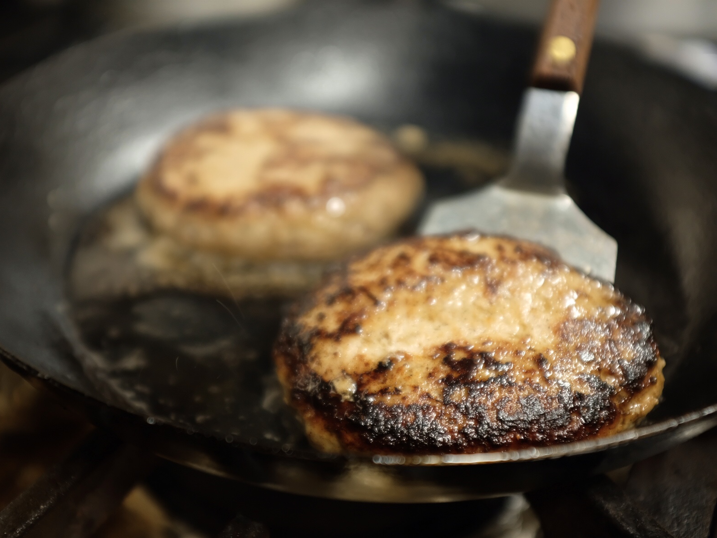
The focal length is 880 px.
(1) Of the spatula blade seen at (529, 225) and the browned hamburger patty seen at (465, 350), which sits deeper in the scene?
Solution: spatula blade
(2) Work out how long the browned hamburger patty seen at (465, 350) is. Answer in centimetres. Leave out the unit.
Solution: 11.3
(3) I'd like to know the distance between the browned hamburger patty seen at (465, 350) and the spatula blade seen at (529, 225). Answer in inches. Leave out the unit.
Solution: 3.4
